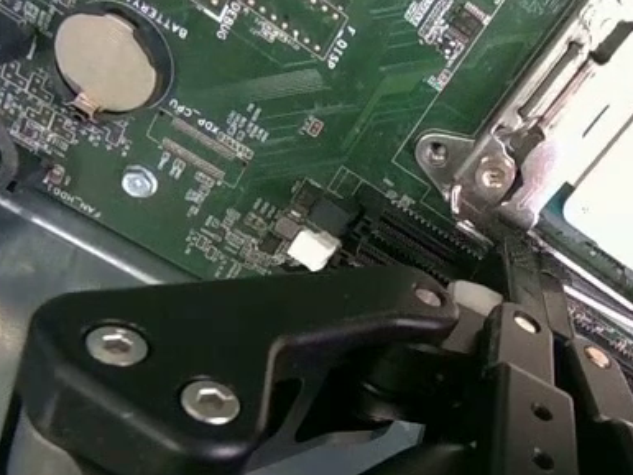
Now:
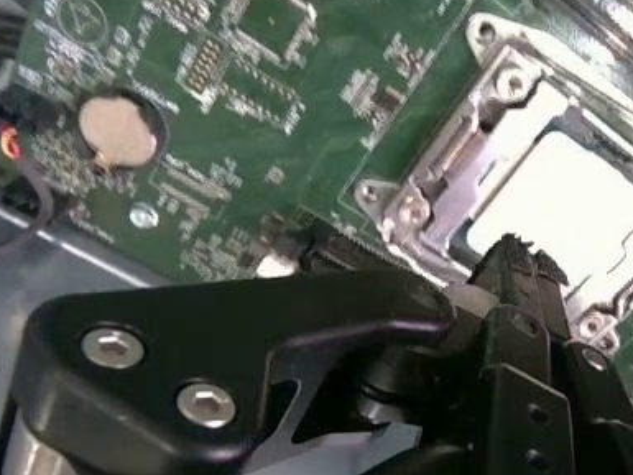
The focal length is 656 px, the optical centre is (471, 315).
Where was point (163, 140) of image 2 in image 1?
[166, 77]
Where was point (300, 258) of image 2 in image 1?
[342, 236]
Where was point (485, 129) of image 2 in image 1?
[599, 58]
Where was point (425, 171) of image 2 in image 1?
[513, 119]
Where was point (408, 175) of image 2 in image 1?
[489, 124]
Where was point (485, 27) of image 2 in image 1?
out of view
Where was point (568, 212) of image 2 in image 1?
out of view
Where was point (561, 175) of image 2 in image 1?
out of view
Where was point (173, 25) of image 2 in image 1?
out of view
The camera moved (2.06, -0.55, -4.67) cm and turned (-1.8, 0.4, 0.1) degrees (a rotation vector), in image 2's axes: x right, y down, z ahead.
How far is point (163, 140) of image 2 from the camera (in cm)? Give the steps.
In image 1: (166, 77)
Lens distortion: small
Without the rotation = (166, 77) rotated by (1.8, -0.4, -0.1) degrees = (156, 53)
Disparity in y = 53 - 140 = -87 px
Pixels from centre = 53 - 315 = -262 px
Depth = (focal length · move down - pixels from centre · move ahead) / disparity = (656 · (-0.55) - (-262) · (-4.67)) / (-87) = (-360.8 - 1223.54) / (-87) = -1584.34 / (-87) = 18.2 cm
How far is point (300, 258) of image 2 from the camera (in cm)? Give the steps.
In image 1: (342, 236)
Lens distortion: small
Without the rotation = (342, 236) rotated by (1.8, -0.4, -0.1) degrees = (337, 215)
Disparity in y = 215 - 258 = -43 px
Pixels from centre = 215 - 315 = -100 px
Depth = (focal length · move down - pixels from centre · move ahead) / disparity = (656 · (-0.55) - (-100) · (-4.67)) / (-43) = (-360.8 - 467) / (-43) = -827.8 / (-43) = 19.3 cm
